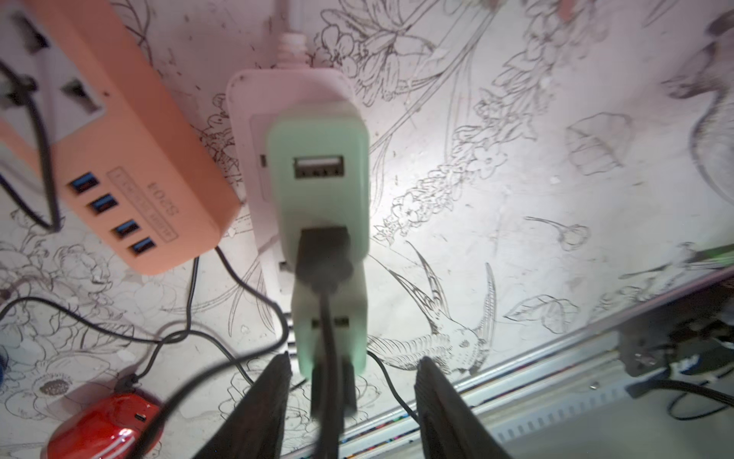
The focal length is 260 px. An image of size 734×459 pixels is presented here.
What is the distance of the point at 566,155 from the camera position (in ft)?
0.50

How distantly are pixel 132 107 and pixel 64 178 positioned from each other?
4.2 cm

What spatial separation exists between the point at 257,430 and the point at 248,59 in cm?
13.0

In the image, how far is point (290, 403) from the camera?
0.07 meters

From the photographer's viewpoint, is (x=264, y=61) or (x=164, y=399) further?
(x=164, y=399)

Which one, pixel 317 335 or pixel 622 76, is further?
pixel 622 76

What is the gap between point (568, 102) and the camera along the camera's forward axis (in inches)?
5.44

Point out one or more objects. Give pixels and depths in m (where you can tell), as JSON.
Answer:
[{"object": "orange power strip", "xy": [131, 151], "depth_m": 0.100}, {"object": "green adapter", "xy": [318, 151], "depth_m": 0.061}, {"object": "black cable", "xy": [233, 363]}]

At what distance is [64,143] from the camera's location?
0.317 ft

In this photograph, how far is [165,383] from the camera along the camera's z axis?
20.3cm

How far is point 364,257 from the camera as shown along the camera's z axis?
0.246 ft

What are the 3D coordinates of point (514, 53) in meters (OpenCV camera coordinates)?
(0.078, -0.078, 0.125)

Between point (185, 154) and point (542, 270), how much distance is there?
0.23 metres

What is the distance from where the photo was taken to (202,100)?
0.12m

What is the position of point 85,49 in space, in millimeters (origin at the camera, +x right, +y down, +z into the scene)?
(-89, -54, 85)

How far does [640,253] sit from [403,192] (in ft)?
0.63

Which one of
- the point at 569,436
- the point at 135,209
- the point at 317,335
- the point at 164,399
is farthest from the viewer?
the point at 569,436

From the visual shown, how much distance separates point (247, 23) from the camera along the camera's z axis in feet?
0.36
